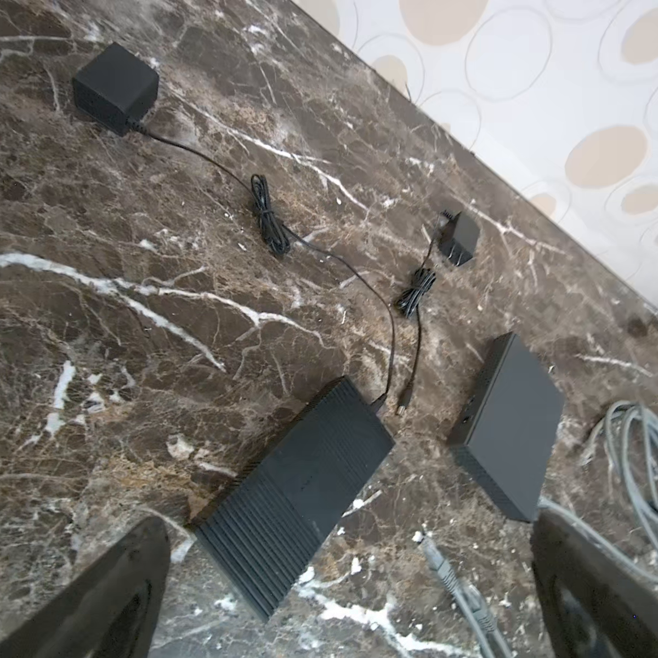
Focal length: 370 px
Q1. Which way should the wrist camera pan, right or left, to push the plug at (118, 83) out of the image soonest?
A1. right

Q2. Swinging the camera to the right, is the plug lost from view later or earlier than the middle of the current shot?
A2. earlier

